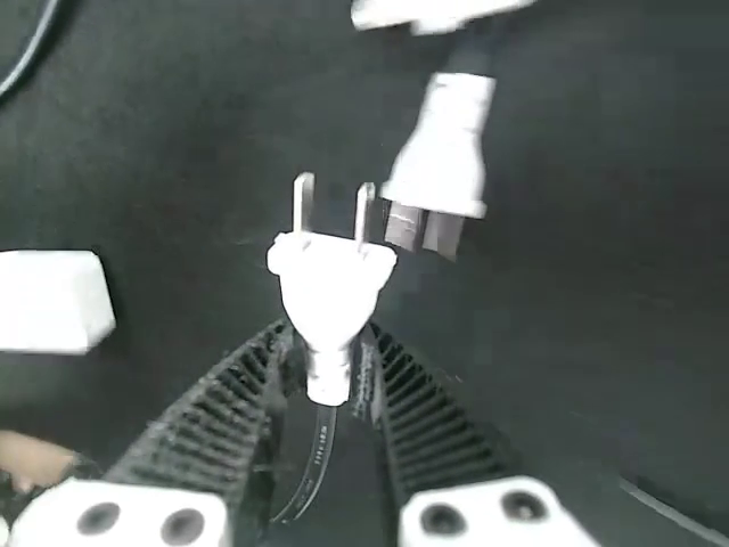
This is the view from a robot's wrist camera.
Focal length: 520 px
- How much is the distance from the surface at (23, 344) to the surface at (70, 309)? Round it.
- About 0.02 meters.
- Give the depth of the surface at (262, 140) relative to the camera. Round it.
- It's 0.16 meters away.
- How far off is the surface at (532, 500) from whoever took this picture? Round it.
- It's about 0.08 meters away.
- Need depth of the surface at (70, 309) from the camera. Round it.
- About 0.17 meters from the camera.
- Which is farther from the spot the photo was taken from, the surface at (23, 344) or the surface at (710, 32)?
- The surface at (23, 344), it's more distant.
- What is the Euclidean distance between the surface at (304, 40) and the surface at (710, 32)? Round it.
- About 0.11 meters apart.
